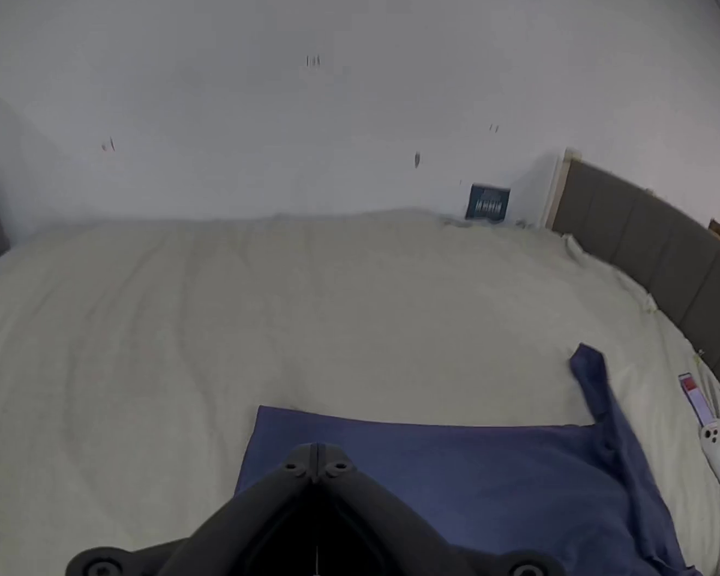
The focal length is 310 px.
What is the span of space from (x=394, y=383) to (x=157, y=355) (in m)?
0.32

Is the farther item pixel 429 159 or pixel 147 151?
pixel 429 159

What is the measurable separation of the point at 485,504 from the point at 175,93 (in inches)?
42.91

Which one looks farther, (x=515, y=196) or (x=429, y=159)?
(x=515, y=196)

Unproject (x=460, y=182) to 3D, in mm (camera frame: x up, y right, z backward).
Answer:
(364, 352, -1004)

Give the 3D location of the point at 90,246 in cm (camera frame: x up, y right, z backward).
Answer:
(13.0, -71.6, -61.2)

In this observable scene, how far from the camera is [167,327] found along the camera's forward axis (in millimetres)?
398

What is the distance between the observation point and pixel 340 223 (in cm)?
82.9

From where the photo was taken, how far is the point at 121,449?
0.23 meters

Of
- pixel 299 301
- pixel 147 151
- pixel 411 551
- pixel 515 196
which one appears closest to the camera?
pixel 411 551

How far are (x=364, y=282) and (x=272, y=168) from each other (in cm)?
51.5

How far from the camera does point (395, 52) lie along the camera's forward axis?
2.433ft

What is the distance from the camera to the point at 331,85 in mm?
764

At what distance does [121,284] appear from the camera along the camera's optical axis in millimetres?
478

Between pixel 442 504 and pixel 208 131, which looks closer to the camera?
pixel 442 504

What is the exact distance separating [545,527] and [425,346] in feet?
0.96

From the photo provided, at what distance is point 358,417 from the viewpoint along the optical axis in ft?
1.07

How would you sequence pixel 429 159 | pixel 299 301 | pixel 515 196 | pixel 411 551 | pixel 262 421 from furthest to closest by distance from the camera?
pixel 515 196 → pixel 429 159 → pixel 299 301 → pixel 262 421 → pixel 411 551

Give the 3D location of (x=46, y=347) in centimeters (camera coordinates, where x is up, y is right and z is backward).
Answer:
(-8.4, -49.2, -30.7)

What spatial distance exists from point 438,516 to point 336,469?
0.768 feet

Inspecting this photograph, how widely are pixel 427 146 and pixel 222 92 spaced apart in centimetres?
63.5

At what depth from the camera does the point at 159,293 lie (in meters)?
0.47

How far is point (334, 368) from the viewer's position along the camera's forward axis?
15.17 inches
